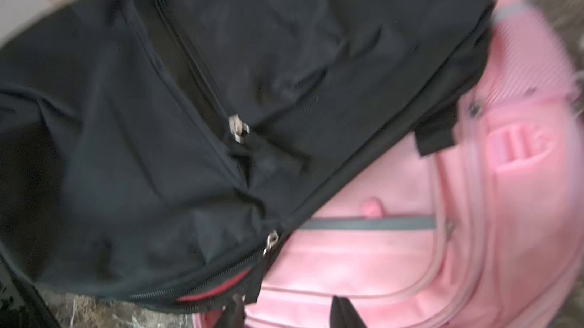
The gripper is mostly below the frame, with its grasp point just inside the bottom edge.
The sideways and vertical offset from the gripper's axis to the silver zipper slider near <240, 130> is 40 mm left and 30 mm up.
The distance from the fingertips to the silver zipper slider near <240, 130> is 139 mm.
